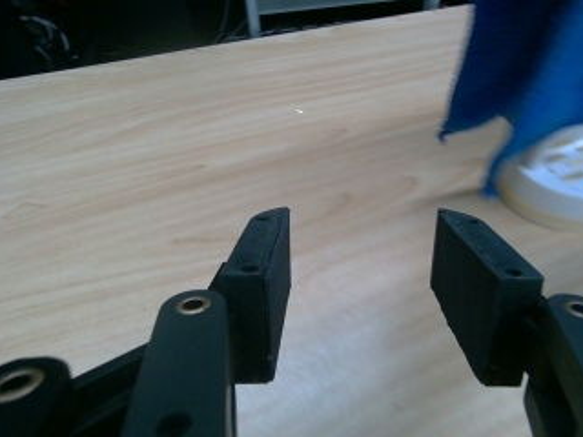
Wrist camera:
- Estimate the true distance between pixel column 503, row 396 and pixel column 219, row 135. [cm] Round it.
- 23 cm
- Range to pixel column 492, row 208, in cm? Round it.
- 21 cm
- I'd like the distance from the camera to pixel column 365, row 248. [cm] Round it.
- 20 cm
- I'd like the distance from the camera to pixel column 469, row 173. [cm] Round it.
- 23 cm
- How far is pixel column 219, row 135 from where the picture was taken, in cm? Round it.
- 28 cm
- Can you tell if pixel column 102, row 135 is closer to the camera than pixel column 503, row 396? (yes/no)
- no
